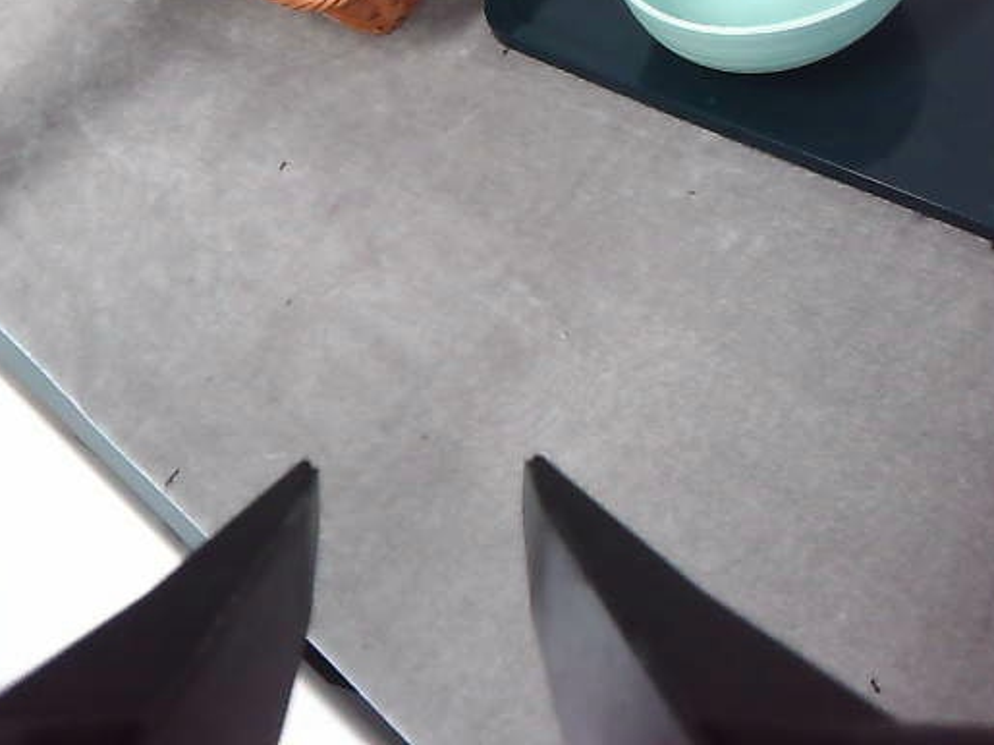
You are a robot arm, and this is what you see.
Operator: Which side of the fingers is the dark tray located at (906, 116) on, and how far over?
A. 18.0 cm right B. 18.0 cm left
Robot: A
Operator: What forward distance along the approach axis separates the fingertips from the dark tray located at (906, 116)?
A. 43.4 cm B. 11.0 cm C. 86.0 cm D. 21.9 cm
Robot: D
